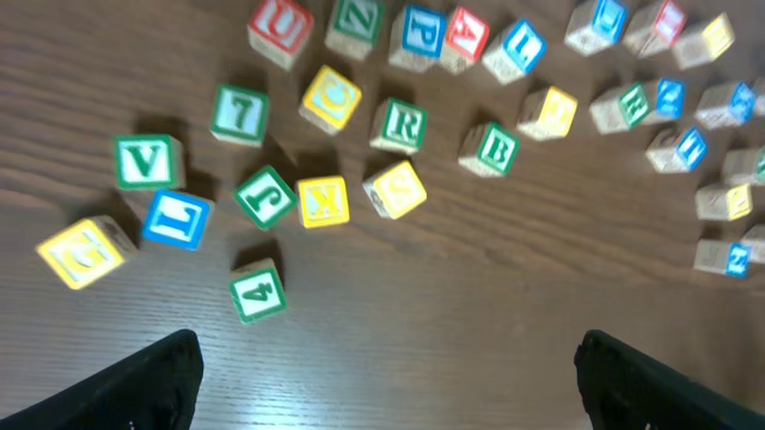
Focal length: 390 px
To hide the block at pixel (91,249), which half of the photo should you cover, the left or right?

Left.

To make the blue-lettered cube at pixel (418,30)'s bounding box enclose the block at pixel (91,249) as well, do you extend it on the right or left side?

Left.

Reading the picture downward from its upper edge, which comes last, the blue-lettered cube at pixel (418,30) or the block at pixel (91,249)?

The block.

